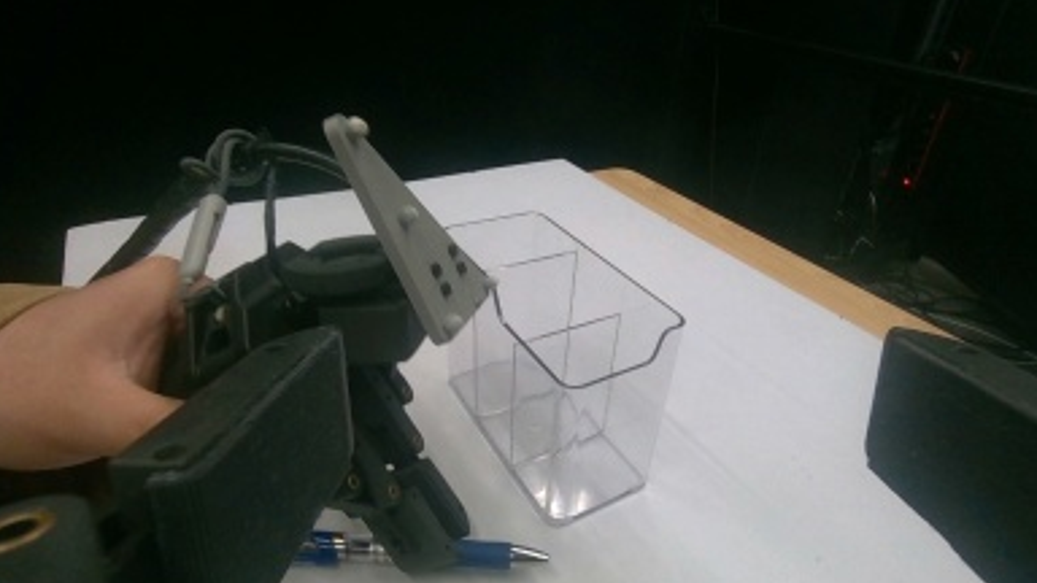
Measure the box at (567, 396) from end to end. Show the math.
Real size ~ 14.6 cm
Endpoints: (567, 233), (567, 522)
Size in pixels = 522 - 233 = 289 px
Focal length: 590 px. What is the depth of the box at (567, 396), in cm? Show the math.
Distance = focal length * real size / size in pixels = 590 * 14.6 / 289 = 29.8 cm
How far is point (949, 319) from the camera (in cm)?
183.4
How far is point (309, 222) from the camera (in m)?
0.535
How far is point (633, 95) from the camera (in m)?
1.374
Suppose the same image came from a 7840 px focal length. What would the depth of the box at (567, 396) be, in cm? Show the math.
Distance = focal length * real size / size in pixels = 7840 * 14.6 / 289 = 396.1 cm
